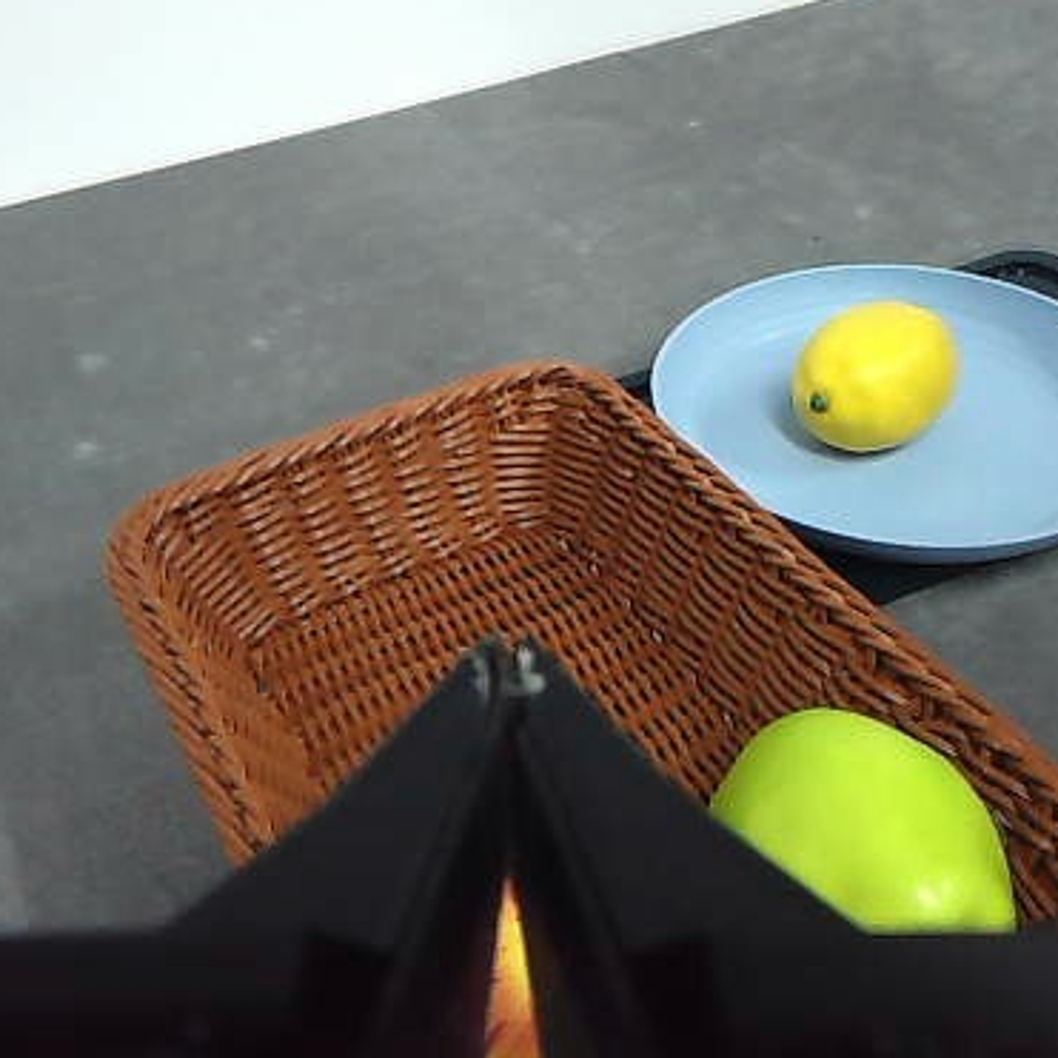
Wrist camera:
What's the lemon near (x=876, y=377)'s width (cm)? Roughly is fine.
About 6 centimeters, judging by the image.
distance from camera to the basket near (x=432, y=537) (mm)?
I'd estimate 493 millimeters.
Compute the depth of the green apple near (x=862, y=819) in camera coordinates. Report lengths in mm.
Approximately 304 millimeters.
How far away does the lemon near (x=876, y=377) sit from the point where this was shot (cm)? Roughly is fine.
Around 50 centimeters.
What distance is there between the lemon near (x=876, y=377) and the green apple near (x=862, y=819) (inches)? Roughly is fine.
Around 9 inches.
